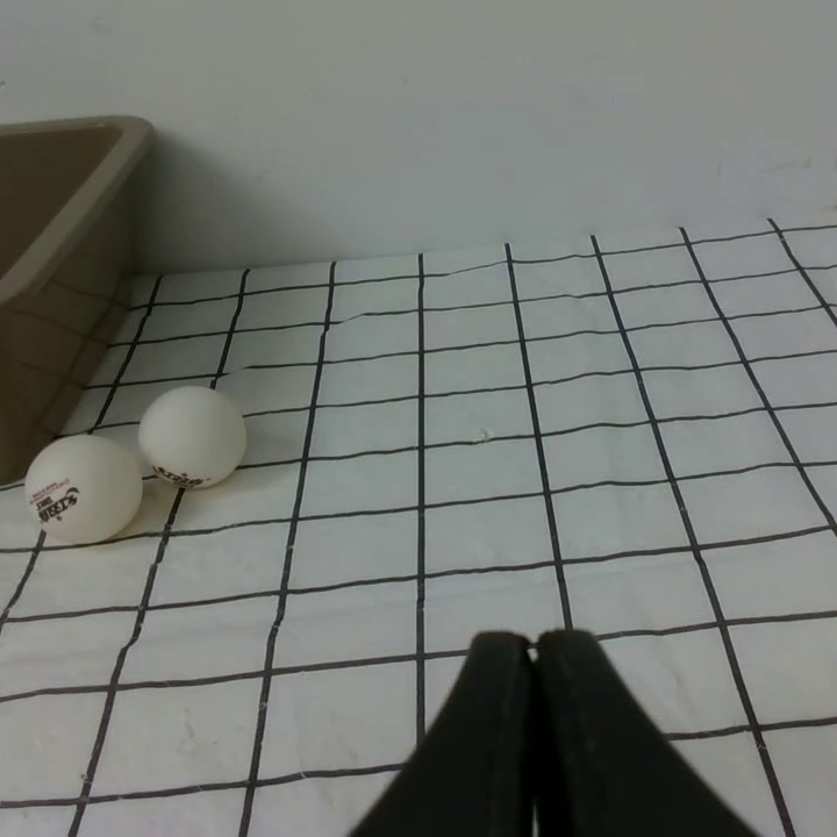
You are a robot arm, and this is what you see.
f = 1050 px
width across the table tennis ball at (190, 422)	0.039 meters
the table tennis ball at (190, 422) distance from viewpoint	0.401 meters
